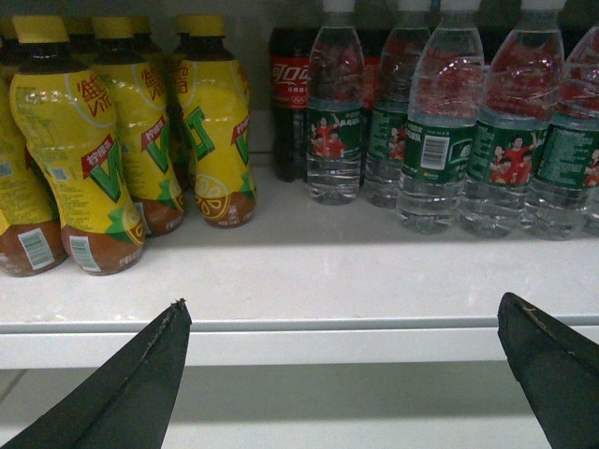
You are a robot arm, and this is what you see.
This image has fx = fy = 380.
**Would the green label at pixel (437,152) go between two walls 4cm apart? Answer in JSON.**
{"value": false}

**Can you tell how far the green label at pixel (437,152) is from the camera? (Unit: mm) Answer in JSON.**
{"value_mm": 355}

